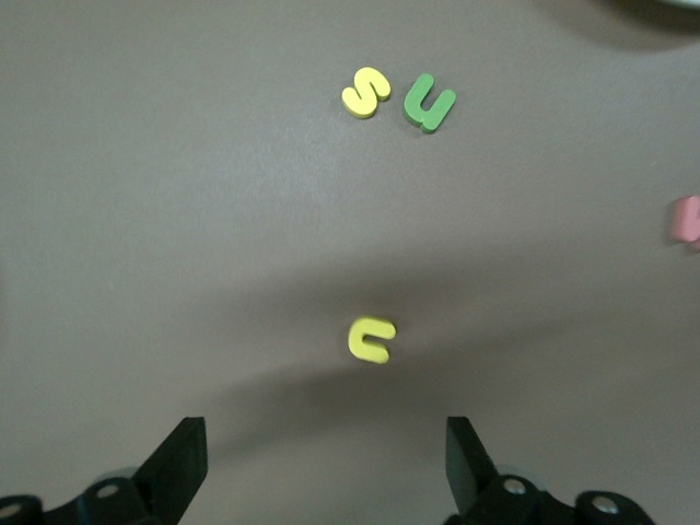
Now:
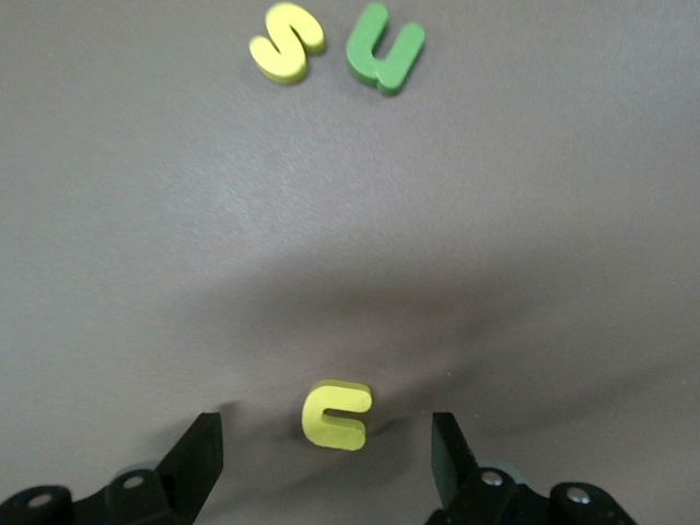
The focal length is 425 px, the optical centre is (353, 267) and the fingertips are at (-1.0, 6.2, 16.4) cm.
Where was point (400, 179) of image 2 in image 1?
[429, 189]
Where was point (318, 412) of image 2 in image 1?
[359, 336]
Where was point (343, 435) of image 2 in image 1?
[375, 353]
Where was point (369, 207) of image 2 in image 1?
[405, 205]
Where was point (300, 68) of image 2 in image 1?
[372, 110]
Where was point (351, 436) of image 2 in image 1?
[380, 354]
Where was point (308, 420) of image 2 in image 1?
[353, 340]
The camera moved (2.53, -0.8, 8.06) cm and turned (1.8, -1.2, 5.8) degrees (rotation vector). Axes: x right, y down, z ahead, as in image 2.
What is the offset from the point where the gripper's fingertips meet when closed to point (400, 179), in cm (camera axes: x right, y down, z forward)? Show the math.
Same point in image 1: (429, 189)
Lens distortion: small
With the camera's turn undone = (429, 189) rotated by (-1.8, 1.2, -5.8) degrees = (430, 195)
Disparity in x = 430 − 400 = 30 px
Pixels from centre = 430 − 353 = 77 px
Depth = (focal length × move right − pixels from centre × move ahead) ÷ disparity = (425 × 2.53 − 77 × 8.06) ÷ 30 = (1075.25 − 620.62) ÷ 30 = 454.63 ÷ 30 = 15.2 cm
Right of the camera = (x − centre x) × depth ÷ focal length = (400 − 353) × 15.2 ÷ 425 = 1.7 cm
Down from the camera = (y − centre y) × depth ÷ focal length = (179 − 267) × 15.2 ÷ 425 = -3.1 cm
Offset = (right, down, depth) − fingertips = (1.7, -3.1, 15.2) − (-1.0, 6.2, 16.4) = (2.7, -9.3, -1.2) cm
Would closing now pinch that exact spot? no
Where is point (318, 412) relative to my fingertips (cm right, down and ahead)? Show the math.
Same point in image 1: (359, 336)
Lens distortion: small
With the camera's turn undone = (359, 336) rotated by (-1.8, 1.2, -5.8) degrees = (376, 348)
Disparity in y = 348 − 412 = -64 px
Pixels from centre = 348 − 267 = 81 px
Depth = (focal length × move down − pixels from centre × move ahead) ÷ disparity = (425 × (-0.8) − 81 × 8.06) ÷ (-64) = (-340 − 652.86) ÷ (-64) = -992.86 ÷ (-64) = 15.5 cm
Right of the camera = (x − centre x) × depth ÷ focal length = (318 − 353) × 15.5 ÷ 425 = -1.3 cm
Down from the camera = (y − centre y) × depth ÷ focal length = (412 − 267) × 15.5 ÷ 425 = 5.3 cm
Offset = (right, down, depth) − fingertips = (-1.3, 5.3, 15.5) − (-1.0, 6.2, 16.4) = (-0.3, -0.9, -0.9) cm
Would closing now pinch that exact spot? yes
